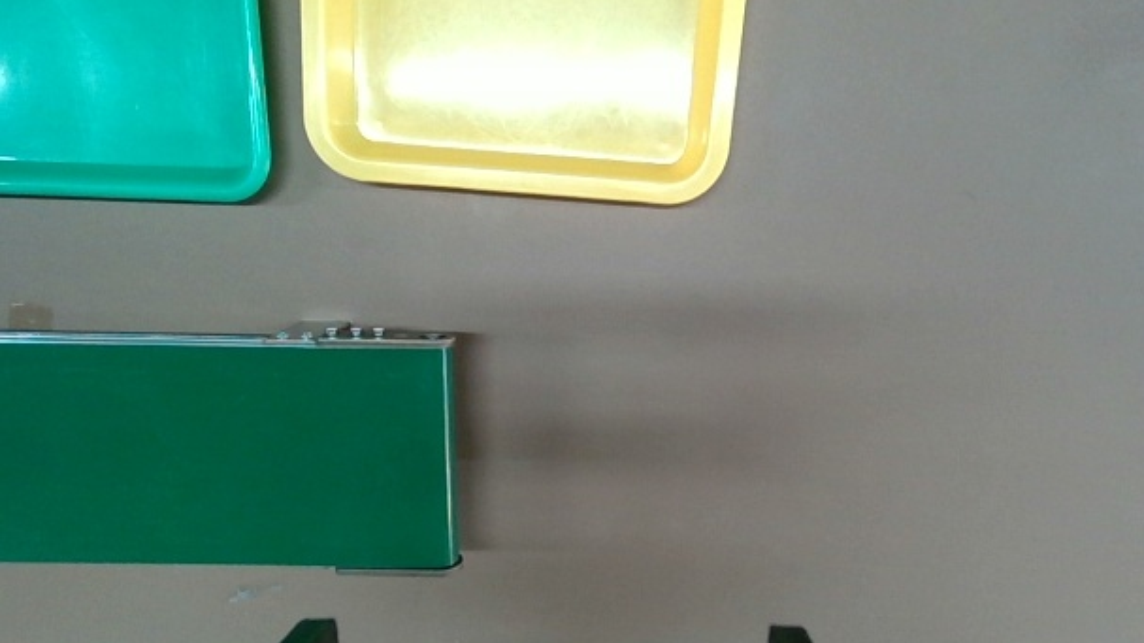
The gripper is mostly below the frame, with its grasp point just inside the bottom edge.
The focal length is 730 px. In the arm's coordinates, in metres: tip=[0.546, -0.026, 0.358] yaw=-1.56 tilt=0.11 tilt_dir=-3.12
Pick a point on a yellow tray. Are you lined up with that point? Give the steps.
Yellow tray: at (530, 57)
Spot straight below the gripper: (586, 345)
Error right in the picture ≈ -0.032 m
Error up in the picture ≈ 0.189 m
Picture right, in the arm's axes = (cos(yaw), sin(yaw)) = (cos(-1.56), sin(-1.56)) = (0.011, -1.000)
Picture up, in the arm's axes = (-sin(yaw), cos(yaw)) = (1.000, 0.011)
Move = error right * picture right + error up * picture up = -0.032 * (0.011, -1.000) + 0.189 * (1.000, 0.011) = (0.189, 0.034) m
Target = tip + move = (0.546, -0.026) + (0.189, 0.034) = (0.735, 0.008) m
Length of the move = sqrt(0.189^2 + 0.034^2) = 0.192 m
Lined up (within 0.02 m)? 0.192 >= 0.02, so no
